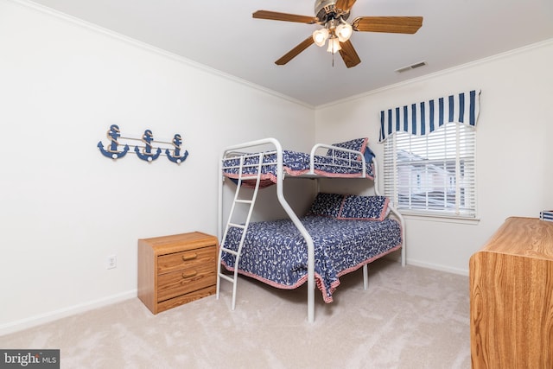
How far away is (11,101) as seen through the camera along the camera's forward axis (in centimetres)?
185

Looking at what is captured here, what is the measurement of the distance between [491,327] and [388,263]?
2570mm

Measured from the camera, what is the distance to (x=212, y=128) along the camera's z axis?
298 centimetres

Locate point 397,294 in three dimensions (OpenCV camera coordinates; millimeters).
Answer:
(1139, 1030, 2459)

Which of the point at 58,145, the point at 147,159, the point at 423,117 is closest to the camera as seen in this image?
the point at 58,145

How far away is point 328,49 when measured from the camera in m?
1.83

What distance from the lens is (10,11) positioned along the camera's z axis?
1.85m

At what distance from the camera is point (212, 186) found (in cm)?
296

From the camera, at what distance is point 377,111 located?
363 centimetres

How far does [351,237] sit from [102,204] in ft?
7.20

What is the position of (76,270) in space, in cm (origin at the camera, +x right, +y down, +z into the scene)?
(-161, 69, 211)

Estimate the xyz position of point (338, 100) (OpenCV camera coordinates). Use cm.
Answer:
(95, -129, 403)

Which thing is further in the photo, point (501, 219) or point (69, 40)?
point (501, 219)

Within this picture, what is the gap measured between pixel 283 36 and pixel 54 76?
186cm

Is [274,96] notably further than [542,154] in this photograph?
Yes

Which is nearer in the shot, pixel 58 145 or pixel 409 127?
pixel 58 145

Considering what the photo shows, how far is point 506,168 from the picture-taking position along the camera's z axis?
8.79 ft

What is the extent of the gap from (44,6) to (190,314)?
2576 millimetres

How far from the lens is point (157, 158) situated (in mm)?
2533

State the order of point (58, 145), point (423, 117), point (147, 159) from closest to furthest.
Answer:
point (58, 145) → point (147, 159) → point (423, 117)

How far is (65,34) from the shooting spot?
6.75 feet

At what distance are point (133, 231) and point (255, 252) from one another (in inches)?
44.5

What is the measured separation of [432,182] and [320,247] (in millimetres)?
1961
